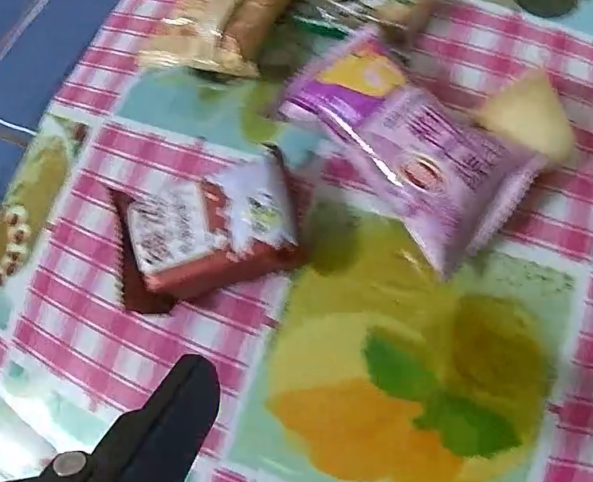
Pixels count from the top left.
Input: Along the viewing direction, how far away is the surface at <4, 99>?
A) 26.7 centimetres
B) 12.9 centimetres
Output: A
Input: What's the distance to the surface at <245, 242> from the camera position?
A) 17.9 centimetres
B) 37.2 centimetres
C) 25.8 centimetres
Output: A
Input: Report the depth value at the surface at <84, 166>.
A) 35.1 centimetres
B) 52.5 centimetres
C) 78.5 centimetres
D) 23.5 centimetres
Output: D
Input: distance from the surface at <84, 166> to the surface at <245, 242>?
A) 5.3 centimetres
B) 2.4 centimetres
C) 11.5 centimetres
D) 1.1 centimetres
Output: C
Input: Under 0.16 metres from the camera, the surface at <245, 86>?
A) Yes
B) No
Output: B
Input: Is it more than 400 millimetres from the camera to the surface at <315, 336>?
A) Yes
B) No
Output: B
